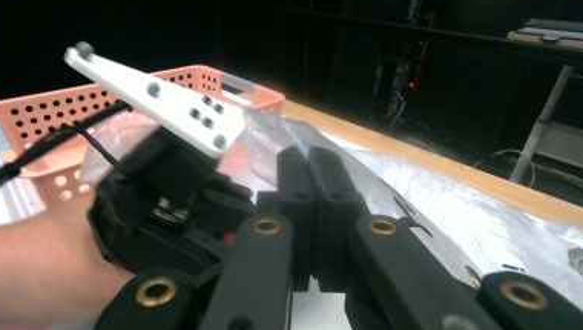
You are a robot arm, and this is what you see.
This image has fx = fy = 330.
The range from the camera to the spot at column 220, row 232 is 21 cm.
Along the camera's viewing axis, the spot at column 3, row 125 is 38 cm out.
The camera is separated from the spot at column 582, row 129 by 131 cm.
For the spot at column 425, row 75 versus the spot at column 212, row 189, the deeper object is the spot at column 425, row 75.
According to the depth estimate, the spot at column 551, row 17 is 143 cm from the camera.
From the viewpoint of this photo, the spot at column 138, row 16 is 113 cm away.
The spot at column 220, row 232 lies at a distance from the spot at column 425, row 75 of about 193 cm.
